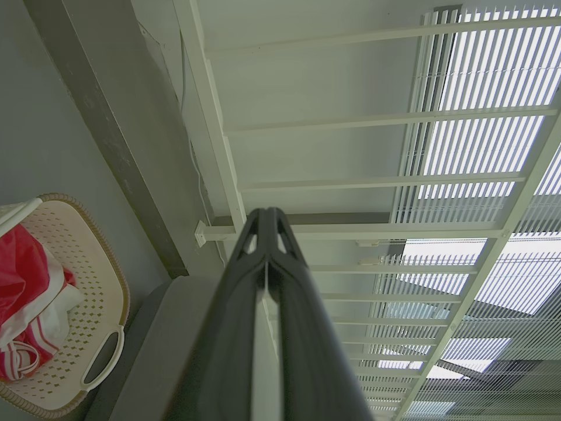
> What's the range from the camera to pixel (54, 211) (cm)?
39.2 centimeters
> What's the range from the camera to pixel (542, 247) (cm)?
122.4 centimeters
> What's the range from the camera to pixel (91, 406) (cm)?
54.2 centimeters
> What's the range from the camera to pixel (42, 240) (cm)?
42.8 centimeters
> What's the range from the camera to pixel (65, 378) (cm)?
41.2 centimeters
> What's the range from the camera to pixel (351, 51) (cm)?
85.0 centimeters
